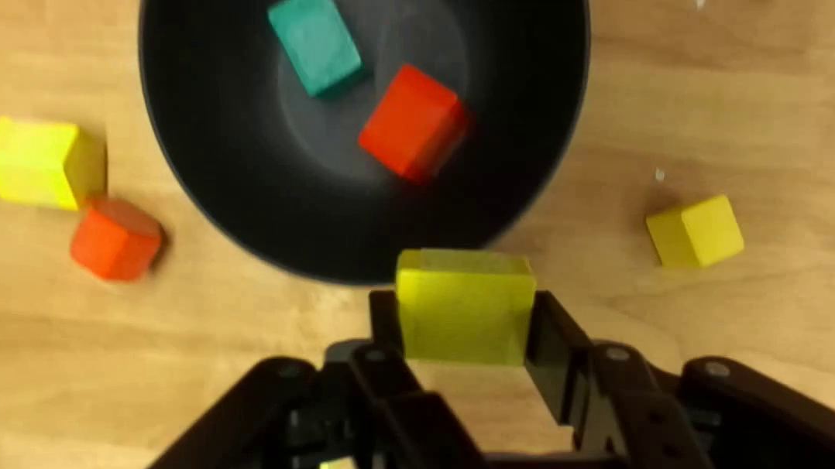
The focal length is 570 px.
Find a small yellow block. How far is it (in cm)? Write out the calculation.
Position in the image: (710, 230)
Opposite edges: (686, 205), (705, 267)
Size in the image = √((705 − 686)² + (267 − 205)²) = 65 px
Actual size ≈ 3.0 cm
Distance from the camera = focal length × actual size / size in the image = 570 × 3.0 / 65 = 26.3 cm
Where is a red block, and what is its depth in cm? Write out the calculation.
Position in the image: (414, 124)
Opposite edges: (388, 168), (443, 85)
Size in the image = √((443 − 388)² + (168 − 85)²) = 100 px
Actual size ≈ 4.1 cm
Distance from the camera = focal length × actual size / size in the image = 570 × 4.1 / 100 = 23.4 cm
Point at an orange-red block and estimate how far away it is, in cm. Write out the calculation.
Position in the image: (112, 241)
Opposite edges: (94, 275), (136, 207)
Size in the image = √((136 − 94)² + (275 − 207)²) = 80 px
Actual size ≈ 4.1 cm
Distance from the camera = focal length × actual size / size in the image = 570 × 4.1 / 80 = 29.2 cm
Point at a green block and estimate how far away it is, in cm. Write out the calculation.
Position in the image: (317, 46)
Opposite edges: (287, 54), (345, 24)
Size in the image = √((345 − 287)² + (54 − 24)²) = 65 px
Actual size ≈ 2.7 cm
Distance from the camera = focal length × actual size / size in the image = 570 × 2.7 / 65 = 23.7 cm
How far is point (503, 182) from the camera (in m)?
0.239
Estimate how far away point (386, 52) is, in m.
0.270
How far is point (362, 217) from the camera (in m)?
0.275
